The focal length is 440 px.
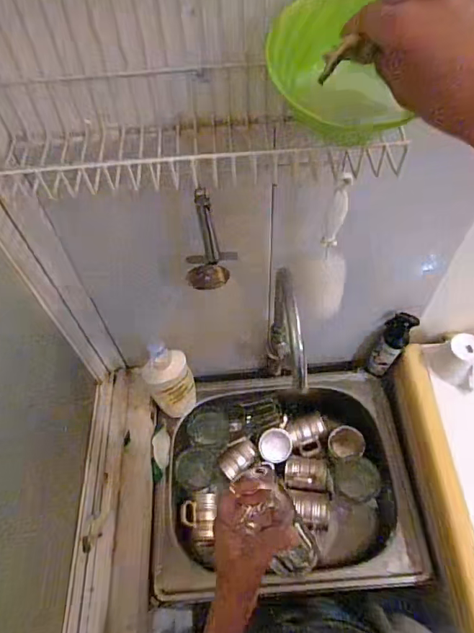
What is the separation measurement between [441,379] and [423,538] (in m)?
0.282

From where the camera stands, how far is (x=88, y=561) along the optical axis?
69.5cm

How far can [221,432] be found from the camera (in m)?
0.962

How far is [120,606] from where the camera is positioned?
71.7cm

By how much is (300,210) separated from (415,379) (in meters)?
0.429

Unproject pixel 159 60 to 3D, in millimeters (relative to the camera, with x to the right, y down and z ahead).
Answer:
(-76, -253, 436)

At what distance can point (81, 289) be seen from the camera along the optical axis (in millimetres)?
669

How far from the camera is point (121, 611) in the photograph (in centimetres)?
71.4

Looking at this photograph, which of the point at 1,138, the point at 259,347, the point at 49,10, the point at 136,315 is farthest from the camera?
the point at 259,347

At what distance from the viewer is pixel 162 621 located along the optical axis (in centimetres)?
76.0

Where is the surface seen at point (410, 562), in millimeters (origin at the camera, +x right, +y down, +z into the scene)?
(295, 419, 753)

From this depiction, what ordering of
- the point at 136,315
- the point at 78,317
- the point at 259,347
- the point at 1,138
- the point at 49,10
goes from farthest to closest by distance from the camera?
1. the point at 259,347
2. the point at 136,315
3. the point at 78,317
4. the point at 1,138
5. the point at 49,10

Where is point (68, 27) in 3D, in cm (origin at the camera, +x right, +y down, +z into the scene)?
(-15.5, -26.5, 40.7)

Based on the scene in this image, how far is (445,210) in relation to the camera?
27.75 inches

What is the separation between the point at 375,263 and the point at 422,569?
1.762 ft

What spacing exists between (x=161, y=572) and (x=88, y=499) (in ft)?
0.663

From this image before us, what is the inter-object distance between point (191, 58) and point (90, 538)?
0.692 metres

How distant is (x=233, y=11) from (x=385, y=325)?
0.624 m

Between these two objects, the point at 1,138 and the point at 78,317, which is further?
the point at 78,317

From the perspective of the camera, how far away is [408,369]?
867 millimetres

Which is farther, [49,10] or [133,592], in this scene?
[133,592]

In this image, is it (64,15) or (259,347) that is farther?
(259,347)

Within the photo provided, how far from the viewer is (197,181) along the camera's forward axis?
621 mm
